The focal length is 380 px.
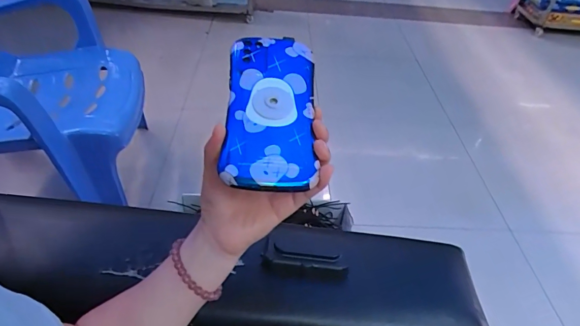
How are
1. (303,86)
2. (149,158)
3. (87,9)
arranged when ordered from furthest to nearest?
(149,158) → (87,9) → (303,86)

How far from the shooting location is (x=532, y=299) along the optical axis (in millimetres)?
1168

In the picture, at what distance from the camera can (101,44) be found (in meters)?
1.205

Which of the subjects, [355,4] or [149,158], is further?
[355,4]

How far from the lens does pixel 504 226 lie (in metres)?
1.304

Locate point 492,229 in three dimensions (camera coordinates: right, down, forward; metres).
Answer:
(0.703, 0.230, 1.313)

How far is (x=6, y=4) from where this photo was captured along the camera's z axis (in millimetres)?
1076

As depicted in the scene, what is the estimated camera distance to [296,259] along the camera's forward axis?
1.539 feet

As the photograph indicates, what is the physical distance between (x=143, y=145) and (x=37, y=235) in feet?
3.306

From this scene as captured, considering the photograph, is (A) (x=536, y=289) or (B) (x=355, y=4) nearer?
(A) (x=536, y=289)

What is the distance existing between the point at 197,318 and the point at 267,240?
0.124 meters

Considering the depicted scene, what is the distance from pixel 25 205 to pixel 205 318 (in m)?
0.296

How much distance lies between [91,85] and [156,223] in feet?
2.572

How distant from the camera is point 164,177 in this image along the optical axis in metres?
1.418

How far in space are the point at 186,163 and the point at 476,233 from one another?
109.2cm

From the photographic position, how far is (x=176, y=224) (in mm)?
512

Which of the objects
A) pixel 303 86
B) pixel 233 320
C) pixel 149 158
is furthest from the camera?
pixel 149 158

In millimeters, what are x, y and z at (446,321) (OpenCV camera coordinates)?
(199, 202, 481)

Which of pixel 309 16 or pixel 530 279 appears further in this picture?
pixel 309 16

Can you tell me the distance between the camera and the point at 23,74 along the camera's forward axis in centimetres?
117.5

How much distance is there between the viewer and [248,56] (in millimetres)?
365

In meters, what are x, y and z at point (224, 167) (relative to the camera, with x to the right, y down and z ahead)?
(-0.053, 0.004, 0.304)

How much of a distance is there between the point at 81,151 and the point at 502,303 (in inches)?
49.72
